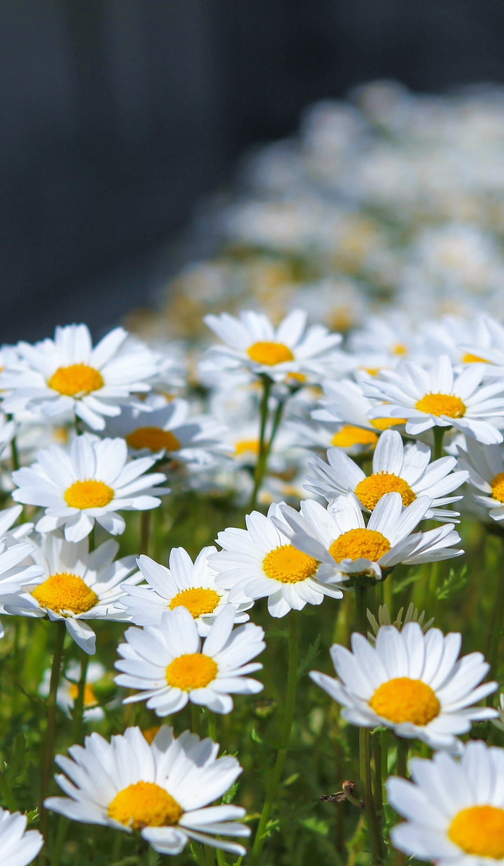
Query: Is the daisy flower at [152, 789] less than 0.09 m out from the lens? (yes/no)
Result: no
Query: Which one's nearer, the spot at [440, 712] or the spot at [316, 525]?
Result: the spot at [440, 712]
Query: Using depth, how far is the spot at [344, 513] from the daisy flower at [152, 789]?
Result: approximately 0.068 m
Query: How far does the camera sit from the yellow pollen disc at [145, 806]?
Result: approximately 0.210 m
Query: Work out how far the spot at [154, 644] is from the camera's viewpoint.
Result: approximately 0.225 m
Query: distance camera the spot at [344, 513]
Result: approximately 0.249 m
